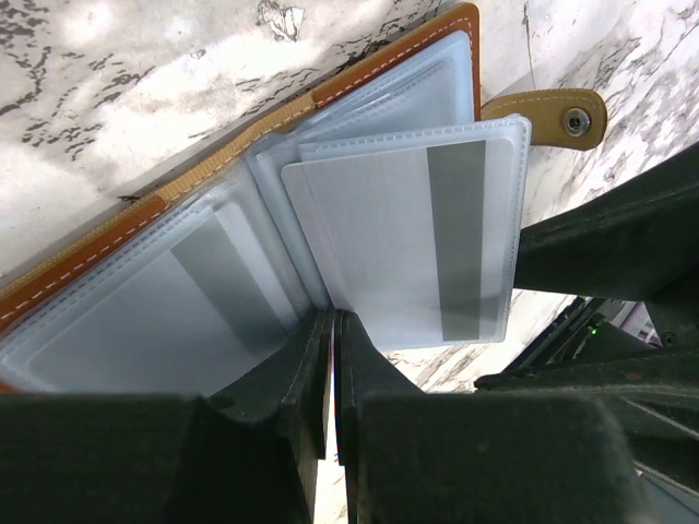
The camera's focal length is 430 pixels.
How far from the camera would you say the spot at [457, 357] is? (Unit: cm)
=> Approx. 25.6 cm.
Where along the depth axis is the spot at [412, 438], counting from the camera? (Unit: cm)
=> Approx. 3.3 cm.
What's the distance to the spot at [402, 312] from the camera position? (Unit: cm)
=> Approx. 14.6 cm.
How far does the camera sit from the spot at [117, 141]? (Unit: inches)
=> Approx. 3.4 in.
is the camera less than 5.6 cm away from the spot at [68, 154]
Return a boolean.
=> False
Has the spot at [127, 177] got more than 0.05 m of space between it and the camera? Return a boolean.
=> True
